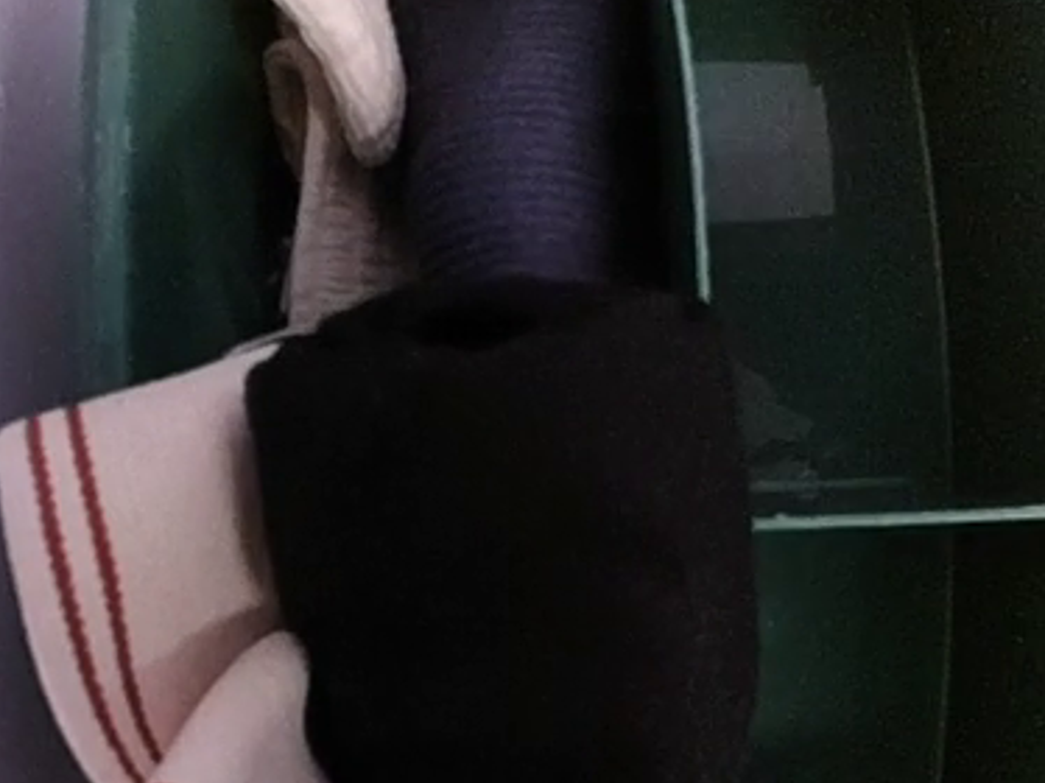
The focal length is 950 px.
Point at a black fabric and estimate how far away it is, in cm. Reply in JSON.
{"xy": [504, 496], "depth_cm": 7.5}
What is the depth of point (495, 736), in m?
0.078
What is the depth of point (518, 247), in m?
0.115
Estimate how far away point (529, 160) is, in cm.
11.5
